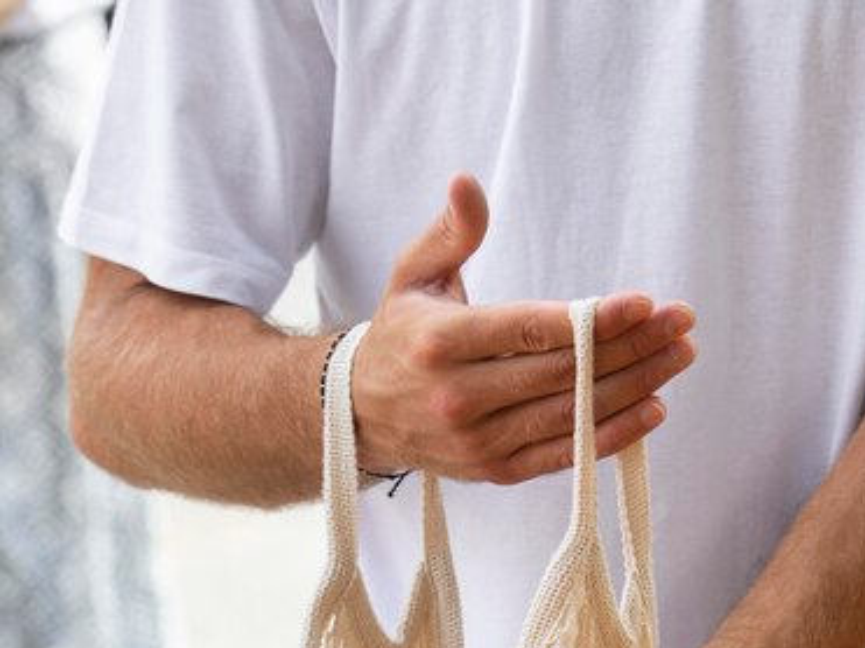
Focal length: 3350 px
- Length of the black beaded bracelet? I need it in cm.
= 8
